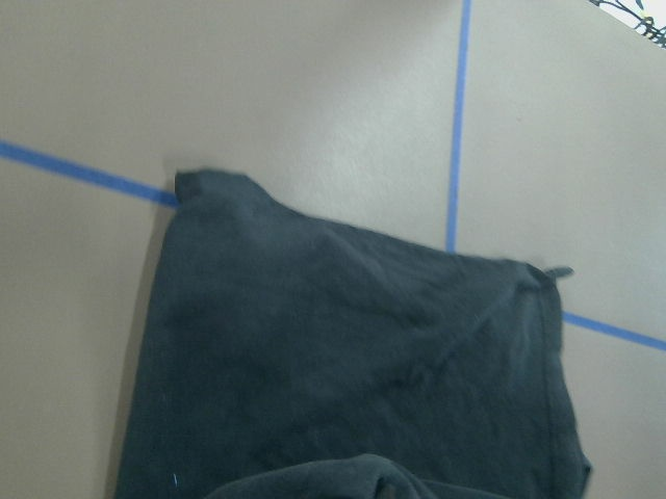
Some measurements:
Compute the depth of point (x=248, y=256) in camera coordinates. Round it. Estimated at 33 centimeters.
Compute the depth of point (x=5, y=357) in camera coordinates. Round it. Estimated at 27 centimeters.
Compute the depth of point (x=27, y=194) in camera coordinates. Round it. Estimated at 29 centimeters.
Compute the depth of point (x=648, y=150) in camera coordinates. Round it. Estimated at 57 centimeters.
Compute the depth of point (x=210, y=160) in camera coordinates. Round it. Estimated at 34 centimeters.
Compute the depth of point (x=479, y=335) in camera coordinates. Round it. Estimated at 40 centimeters.
